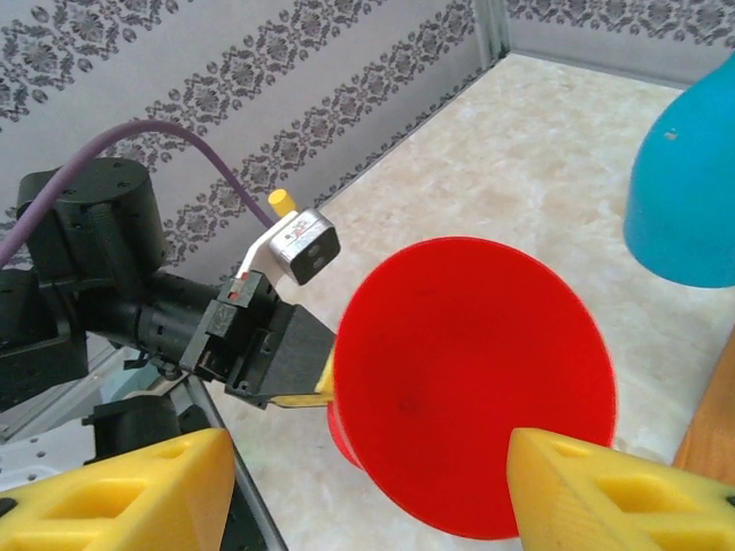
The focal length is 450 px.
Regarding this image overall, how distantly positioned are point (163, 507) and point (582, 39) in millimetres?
814

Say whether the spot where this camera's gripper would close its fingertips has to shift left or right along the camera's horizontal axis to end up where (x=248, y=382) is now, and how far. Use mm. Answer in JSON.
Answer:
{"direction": "left", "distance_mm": 71}

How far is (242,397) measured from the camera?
0.271 meters

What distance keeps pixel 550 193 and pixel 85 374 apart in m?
0.513

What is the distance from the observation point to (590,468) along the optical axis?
0.072m

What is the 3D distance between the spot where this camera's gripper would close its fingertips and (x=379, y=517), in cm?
36.1

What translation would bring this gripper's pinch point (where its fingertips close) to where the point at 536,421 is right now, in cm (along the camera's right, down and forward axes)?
(6.0, 1.6, 6.9)

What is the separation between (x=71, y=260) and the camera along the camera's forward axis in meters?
0.262

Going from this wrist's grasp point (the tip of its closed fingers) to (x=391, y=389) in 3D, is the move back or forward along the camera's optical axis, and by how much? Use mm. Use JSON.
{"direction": "forward", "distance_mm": 73}

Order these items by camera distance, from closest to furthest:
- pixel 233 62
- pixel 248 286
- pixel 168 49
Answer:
pixel 248 286 < pixel 168 49 < pixel 233 62

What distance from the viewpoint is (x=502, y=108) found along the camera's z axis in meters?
0.685

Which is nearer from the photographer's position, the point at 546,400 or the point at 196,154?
the point at 546,400

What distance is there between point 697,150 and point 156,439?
42.7 cm

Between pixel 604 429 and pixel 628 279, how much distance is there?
36.5cm

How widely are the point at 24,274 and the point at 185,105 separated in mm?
376

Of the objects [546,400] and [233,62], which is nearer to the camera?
[546,400]

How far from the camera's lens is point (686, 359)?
0.390m

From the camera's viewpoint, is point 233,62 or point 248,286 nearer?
point 248,286

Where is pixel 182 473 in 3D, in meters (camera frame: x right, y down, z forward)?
(-0.030, 0.031, 0.071)

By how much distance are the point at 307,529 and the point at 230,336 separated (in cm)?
26.5

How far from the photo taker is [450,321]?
0.170 m

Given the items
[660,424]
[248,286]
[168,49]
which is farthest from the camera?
[168,49]

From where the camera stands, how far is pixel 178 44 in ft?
1.782

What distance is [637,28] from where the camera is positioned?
1.984ft

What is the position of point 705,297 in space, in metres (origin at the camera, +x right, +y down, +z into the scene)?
(0.313, 0.016, 0.414)

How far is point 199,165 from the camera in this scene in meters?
0.633

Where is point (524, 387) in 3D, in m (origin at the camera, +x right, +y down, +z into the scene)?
(0.058, 0.040, 0.167)
